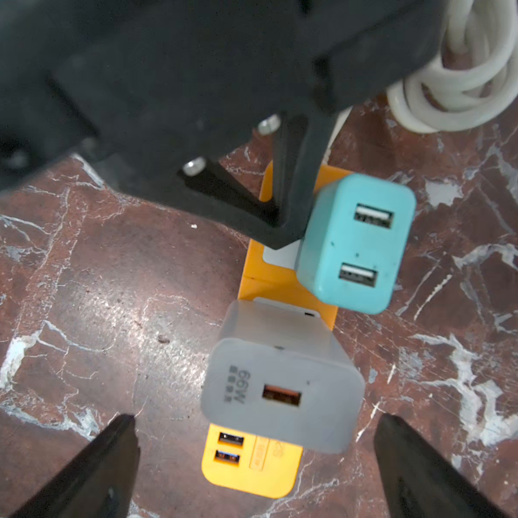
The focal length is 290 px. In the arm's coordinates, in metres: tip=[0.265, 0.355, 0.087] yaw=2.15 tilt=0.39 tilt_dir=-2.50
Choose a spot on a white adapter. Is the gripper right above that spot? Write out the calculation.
White adapter: pixel (284, 382)
Spot straight below the gripper: (258, 427)
Gap right in the image ~ 0.008 m
Gap up in the image ~ 0.015 m
Image right, in the arm's axes = (cos(yaw), sin(yaw)) = (cos(2.15), sin(2.15)) = (-0.547, 0.837)
Image up, in the arm's axes = (-sin(yaw), cos(yaw)) = (-0.837, -0.547)
Move = gap right * image right + gap up * image up = 0.008 * (-0.547, 0.837) + 0.015 * (-0.837, -0.547) = (-0.017, -0.002) m
Goal = tip + move = (0.265, 0.355) + (-0.017, -0.002) = (0.248, 0.353) m
Distance to move = sqrt((-0.017)**2 + (-0.002)**2) = 0.017 m
Lined up (within 0.02 m)? 0.017 < 0.02, so yes
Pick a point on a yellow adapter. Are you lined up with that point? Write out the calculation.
Yellow adapter: pixel (250, 462)
Spot straight below the gripper: (258, 427)
Gap right in the image ~ -0.005 m
Gap up in the image ~ -0.049 m
Image right, in the arm's axes = (cos(yaw), sin(yaw)) = (cos(2.15), sin(2.15)) = (-0.547, 0.837)
Image up, in the arm's axes = (-sin(yaw), cos(yaw)) = (-0.837, -0.547)
Move = gap right * image right + gap up * image up = -0.005 * (-0.547, 0.837) + (-0.049) * (-0.837, -0.547) = (0.044, 0.023) m
Goal = tip + move = (0.265, 0.355) + (0.044, 0.023) = (0.309, 0.378) m
Distance to move = sqrt(0.044**2 + 0.023**2) = 0.050 m
Lined up (within 0.02 m)? 0.050 >= 0.02, so no
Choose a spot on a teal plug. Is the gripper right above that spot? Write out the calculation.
Teal plug: pixel (362, 216)
Spot straight below the gripper: (258, 427)
Gap right in the image ~ 0.032 m
Gap up in the image ~ 0.064 m
Image right, in the arm's axes = (cos(yaw), sin(yaw)) = (cos(2.15), sin(2.15)) = (-0.547, 0.837)
Image up, in the arm's axes = (-sin(yaw), cos(yaw)) = (-0.837, -0.547)
Move = gap right * image right + gap up * image up = 0.032 * (-0.547, 0.837) + 0.064 * (-0.837, -0.547) = (-0.071, -0.008) m
Goal = tip + move = (0.265, 0.355) + (-0.071, -0.008) = (0.194, 0.347) m
Distance to move = sqrt((-0.071)**2 + (-0.008)**2) = 0.071 m
Lined up (within 0.02 m)? 0.071 >= 0.02, so no
